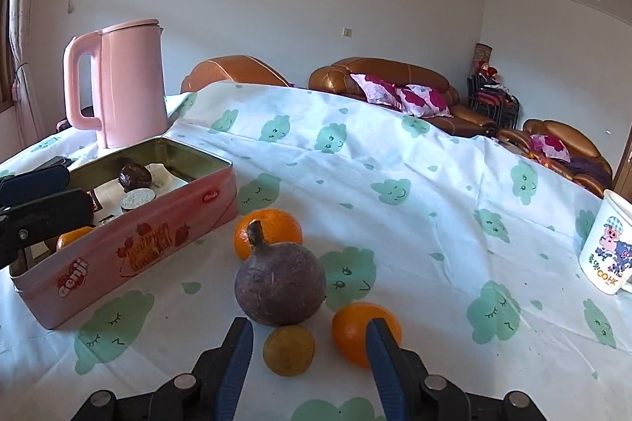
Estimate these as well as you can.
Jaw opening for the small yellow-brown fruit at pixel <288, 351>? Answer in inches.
1.1 in

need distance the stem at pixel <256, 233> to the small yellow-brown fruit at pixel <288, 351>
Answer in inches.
2.4 in

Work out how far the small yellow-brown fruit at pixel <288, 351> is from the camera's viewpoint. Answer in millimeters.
138 mm

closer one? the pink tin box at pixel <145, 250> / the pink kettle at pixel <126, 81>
the pink tin box

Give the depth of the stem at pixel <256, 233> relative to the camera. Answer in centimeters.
14.8 cm

